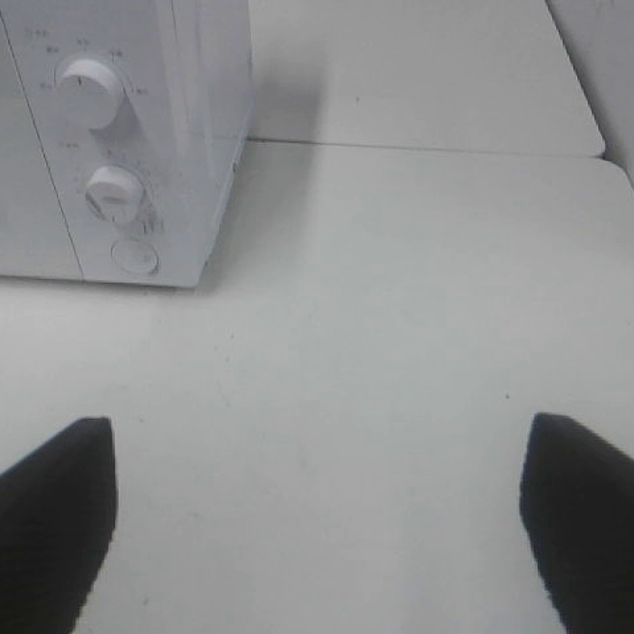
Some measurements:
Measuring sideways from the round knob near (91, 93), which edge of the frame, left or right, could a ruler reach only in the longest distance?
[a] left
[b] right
[b] right
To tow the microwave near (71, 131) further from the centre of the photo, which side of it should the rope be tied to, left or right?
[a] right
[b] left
[b] left
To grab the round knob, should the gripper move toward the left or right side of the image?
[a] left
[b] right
[a] left
